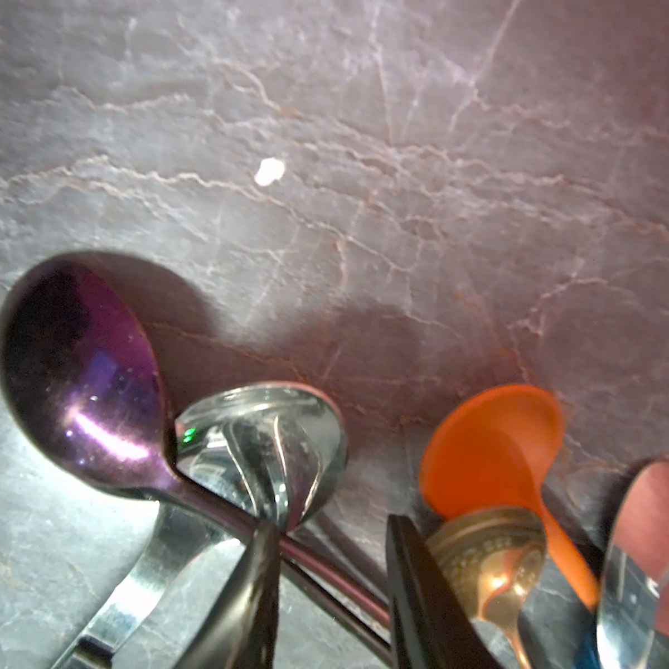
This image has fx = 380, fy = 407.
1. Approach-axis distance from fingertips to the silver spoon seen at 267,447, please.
1.0 cm
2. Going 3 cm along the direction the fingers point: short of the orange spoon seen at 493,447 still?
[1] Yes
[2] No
2
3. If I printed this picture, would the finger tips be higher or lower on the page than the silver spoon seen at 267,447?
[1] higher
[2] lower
2
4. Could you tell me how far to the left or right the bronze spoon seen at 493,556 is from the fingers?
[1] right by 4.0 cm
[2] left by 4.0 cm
1
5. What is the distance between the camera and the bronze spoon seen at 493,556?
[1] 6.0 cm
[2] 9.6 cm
2
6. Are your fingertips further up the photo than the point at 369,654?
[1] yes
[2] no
1
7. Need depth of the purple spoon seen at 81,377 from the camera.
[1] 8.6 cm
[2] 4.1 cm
1
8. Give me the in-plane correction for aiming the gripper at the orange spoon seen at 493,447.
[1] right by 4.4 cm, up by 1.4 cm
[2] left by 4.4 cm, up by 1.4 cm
1
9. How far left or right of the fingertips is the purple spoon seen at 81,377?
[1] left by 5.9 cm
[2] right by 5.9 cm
1
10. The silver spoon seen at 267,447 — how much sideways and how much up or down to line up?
left by 1.7 cm, up by 2.0 cm
